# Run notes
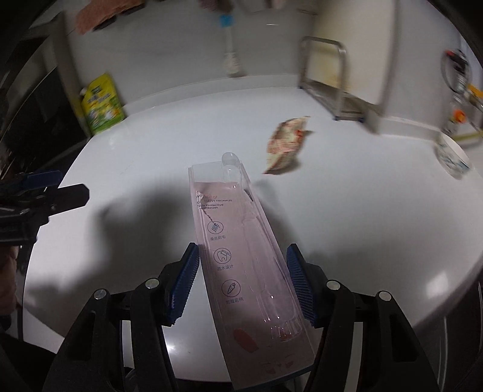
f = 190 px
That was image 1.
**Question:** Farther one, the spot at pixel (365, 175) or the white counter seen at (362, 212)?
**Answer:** spot at pixel (365, 175)

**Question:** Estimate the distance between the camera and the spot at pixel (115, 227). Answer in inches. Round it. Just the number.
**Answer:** 8

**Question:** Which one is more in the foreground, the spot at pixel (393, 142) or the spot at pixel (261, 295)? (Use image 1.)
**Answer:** spot at pixel (261, 295)

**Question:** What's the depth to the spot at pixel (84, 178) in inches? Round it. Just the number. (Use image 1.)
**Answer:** 11

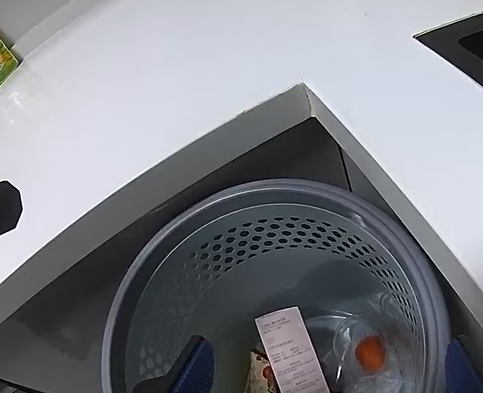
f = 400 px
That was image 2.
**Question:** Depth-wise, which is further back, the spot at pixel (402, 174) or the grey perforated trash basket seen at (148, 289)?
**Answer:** grey perforated trash basket seen at (148, 289)

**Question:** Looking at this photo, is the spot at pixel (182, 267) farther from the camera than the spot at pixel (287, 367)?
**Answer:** No

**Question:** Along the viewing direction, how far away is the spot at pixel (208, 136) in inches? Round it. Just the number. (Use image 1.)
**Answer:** 12

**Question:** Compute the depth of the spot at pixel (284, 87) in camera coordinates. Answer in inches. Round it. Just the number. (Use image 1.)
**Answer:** 17

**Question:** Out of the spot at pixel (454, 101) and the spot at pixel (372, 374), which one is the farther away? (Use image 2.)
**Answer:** spot at pixel (372, 374)

